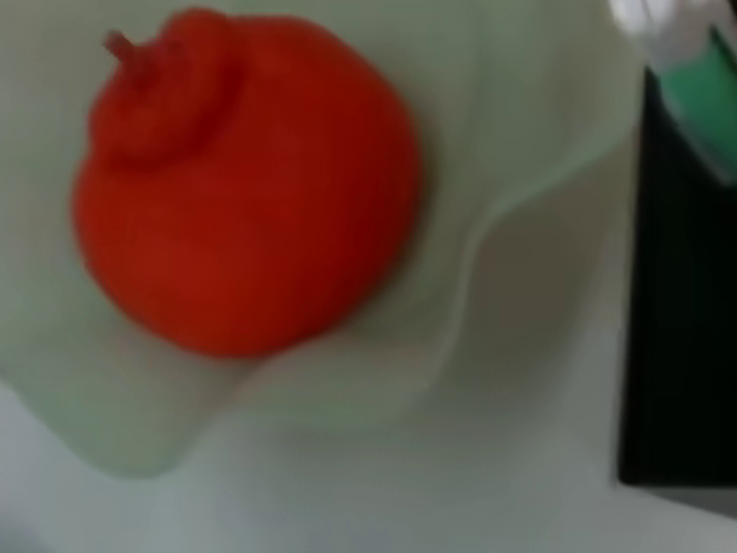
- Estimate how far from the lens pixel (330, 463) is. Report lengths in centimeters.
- ~33.0 cm.
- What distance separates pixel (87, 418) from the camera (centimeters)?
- ~31.2 cm.
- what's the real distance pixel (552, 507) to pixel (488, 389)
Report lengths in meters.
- ~0.033 m.
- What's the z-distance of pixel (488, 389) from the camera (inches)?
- ~12.3 in.
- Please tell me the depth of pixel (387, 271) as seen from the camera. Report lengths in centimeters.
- ~33.3 cm.
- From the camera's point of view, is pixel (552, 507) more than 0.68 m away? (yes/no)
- No.
